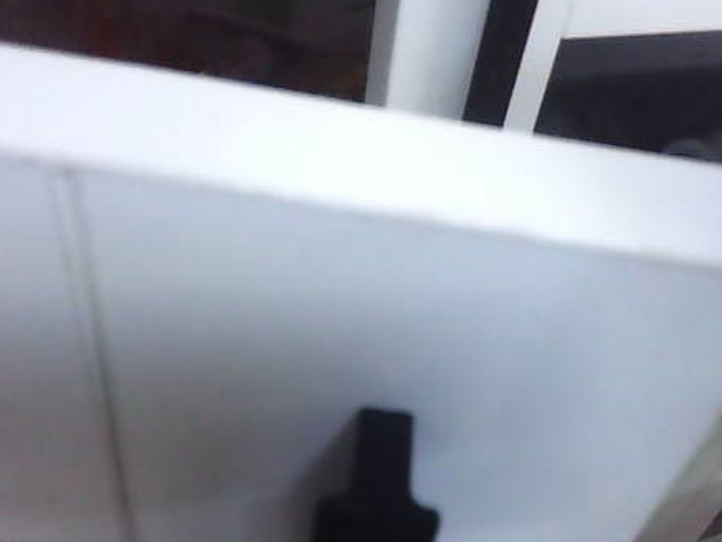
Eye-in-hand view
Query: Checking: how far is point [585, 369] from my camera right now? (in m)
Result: The camera sees point [585, 369] at a depth of 0.080 m.
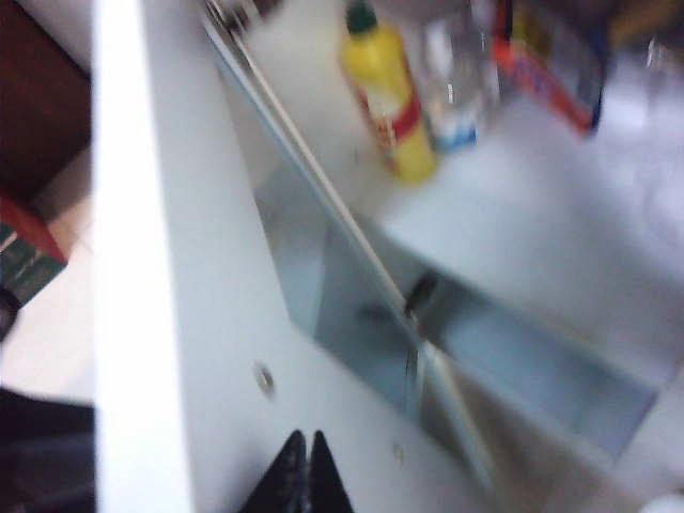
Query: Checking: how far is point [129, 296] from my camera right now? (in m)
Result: The camera sees point [129, 296] at a depth of 0.107 m.
